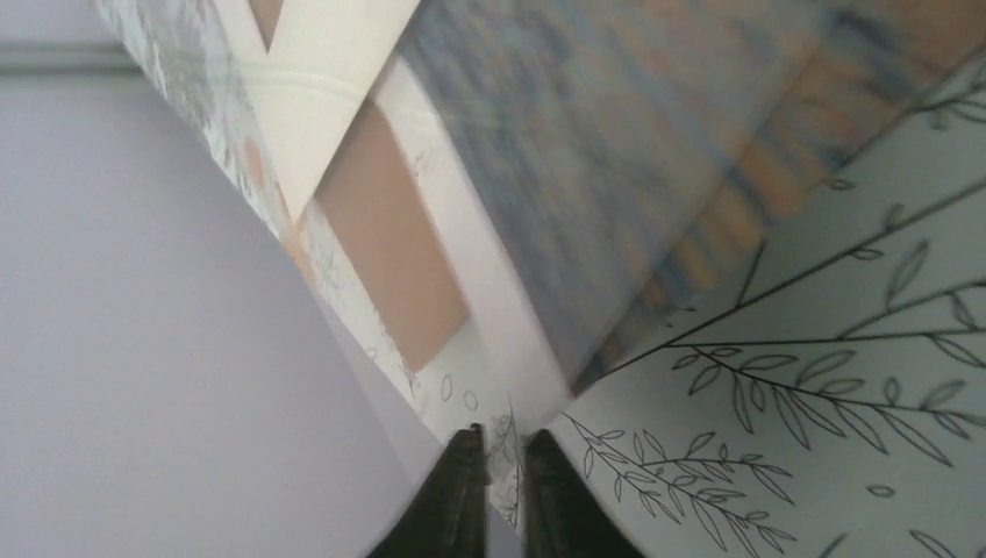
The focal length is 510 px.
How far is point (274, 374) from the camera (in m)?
0.238
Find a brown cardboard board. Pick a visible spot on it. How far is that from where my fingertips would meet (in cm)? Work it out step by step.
Where the fingertips would meet: pixel (504, 459), depth ≈ 9.5 cm
Brown cardboard board: pixel (368, 198), depth ≈ 14.1 cm
Ahead = object depth − fingertip depth = 14.1 − 9.5 = 4.6 cm
Right of the fingertips ≈ -3.7 cm
Down from the fingertips ≈ -5.7 cm
Total distance = √(ahead² + right² + down²) = √(4.6² + (-3.7)² + (-5.7)²) = 8.2 cm
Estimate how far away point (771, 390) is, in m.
0.077
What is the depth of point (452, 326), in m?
0.132
